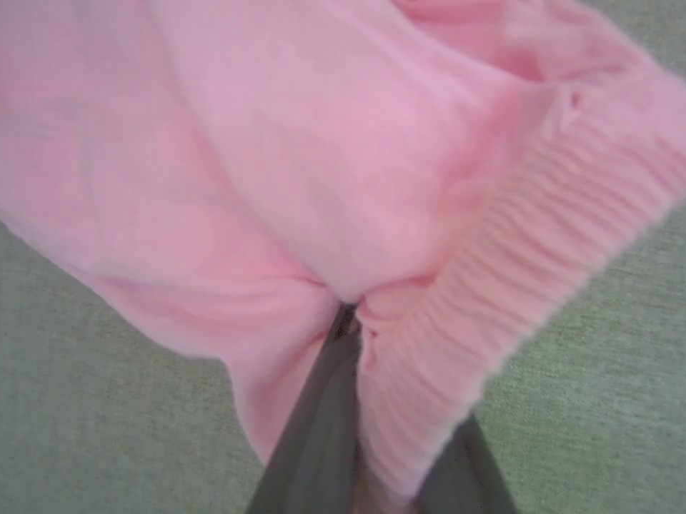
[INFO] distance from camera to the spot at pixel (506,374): 3.9 in
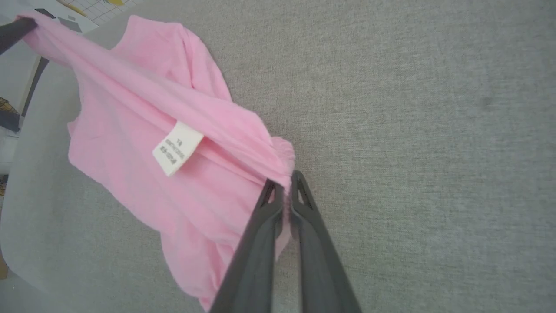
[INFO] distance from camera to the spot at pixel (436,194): 5.0 in
